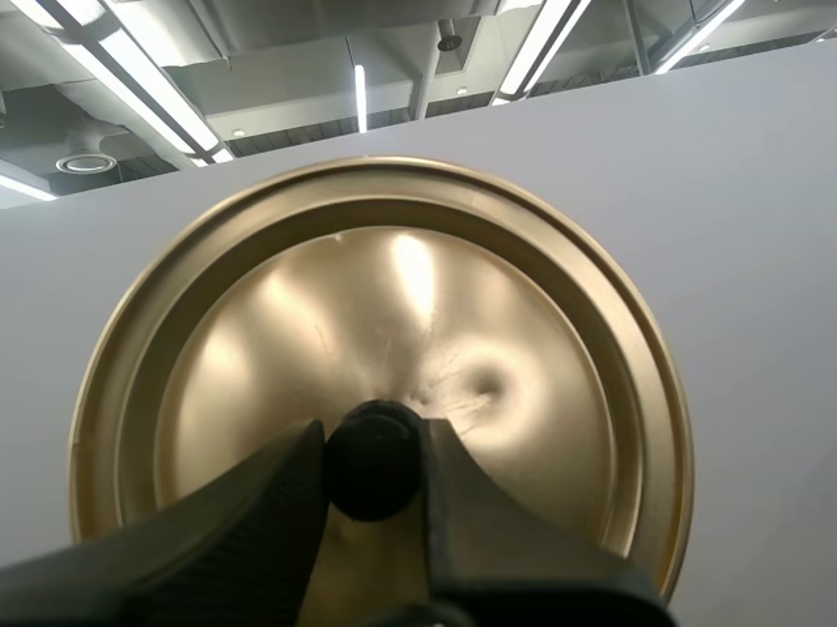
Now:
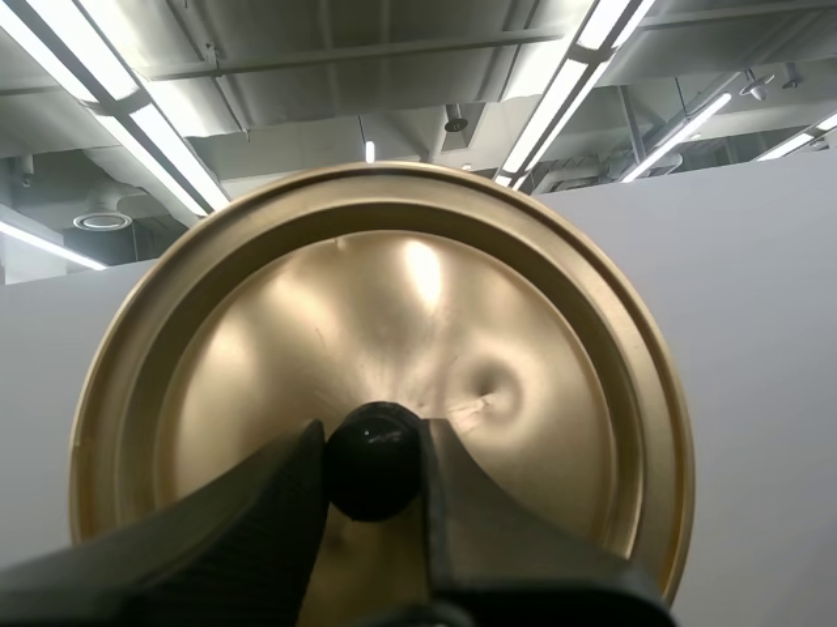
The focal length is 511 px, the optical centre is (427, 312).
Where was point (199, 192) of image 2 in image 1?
[184, 129]
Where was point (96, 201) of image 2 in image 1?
[76, 142]
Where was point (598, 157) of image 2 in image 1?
[600, 75]
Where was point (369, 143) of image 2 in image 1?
[358, 67]
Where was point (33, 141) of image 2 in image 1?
[1, 77]
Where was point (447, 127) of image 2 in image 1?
[441, 46]
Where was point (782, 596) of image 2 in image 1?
[787, 500]
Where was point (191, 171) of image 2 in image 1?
[173, 105]
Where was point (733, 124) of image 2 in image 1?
[744, 32]
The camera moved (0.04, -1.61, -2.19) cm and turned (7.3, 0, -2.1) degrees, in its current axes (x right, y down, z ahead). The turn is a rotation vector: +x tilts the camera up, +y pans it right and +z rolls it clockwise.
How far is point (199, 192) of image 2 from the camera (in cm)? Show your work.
Match in image 1: (184, 129)
Lens distortion: small
Corrected for the turn = (184, 129) rotated by (-7.3, 0, 2.1) degrees = (198, 191)
Parallax in x = 198 - 199 = -1 px, too small to triangulate
Depth by eye: about 283.5 cm
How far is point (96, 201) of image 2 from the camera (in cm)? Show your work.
Match in image 1: (76, 142)
Lens distortion: small
Corrected for the turn = (76, 142) rotated by (-7.3, 0, 2.1) degrees = (93, 200)
Parallax in x = 93 - 96 = -3 px, too small to triangulate
Depth by eye: about 326.4 cm
